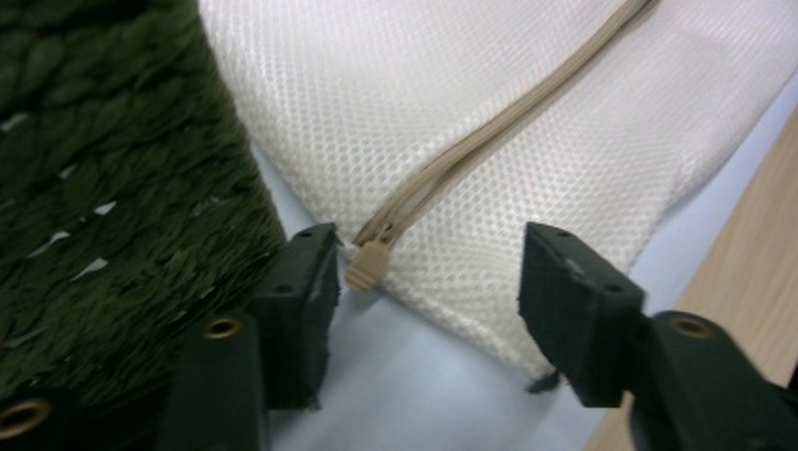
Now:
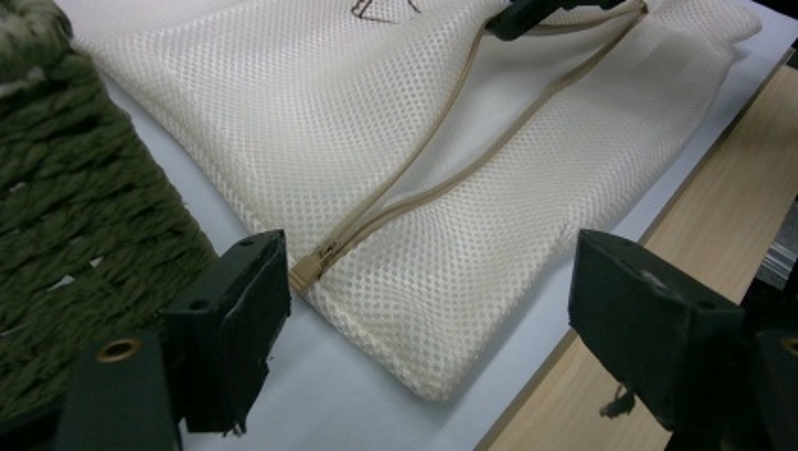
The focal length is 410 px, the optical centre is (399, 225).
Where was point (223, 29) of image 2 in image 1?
out of view
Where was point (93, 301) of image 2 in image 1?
[132, 289]
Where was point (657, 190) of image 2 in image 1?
[757, 131]
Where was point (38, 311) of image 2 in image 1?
[62, 310]
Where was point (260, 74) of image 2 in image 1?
out of view
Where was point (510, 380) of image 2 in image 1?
hidden
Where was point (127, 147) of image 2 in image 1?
[191, 54]
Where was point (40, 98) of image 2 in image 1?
on the gripper
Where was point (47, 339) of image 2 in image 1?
[76, 343]
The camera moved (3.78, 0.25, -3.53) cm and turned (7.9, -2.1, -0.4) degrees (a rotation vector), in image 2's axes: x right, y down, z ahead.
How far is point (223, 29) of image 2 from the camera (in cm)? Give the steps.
Same point in image 1: out of view, so can't triangulate
Estimated depth ≈ 26.1 cm
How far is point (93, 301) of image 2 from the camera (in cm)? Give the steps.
Same point in image 1: (132, 289)
Lens distortion: small
Corrected for the turn = (132, 289) rotated by (-7.9, 2.1, 0.4) degrees = (144, 344)
Shift in x = 144 − 93 = 51 px
Pixels from centre = 144 − 399 = -255 px
Depth = (focal length × move right − pixels from centre × move ahead) ÷ shift = (410 × 3.78 − (-255) × (-3.53)) ÷ 51 = (1549.8 − 900.15) ÷ 51 = 649.65 ÷ 51 = 12.7 cm
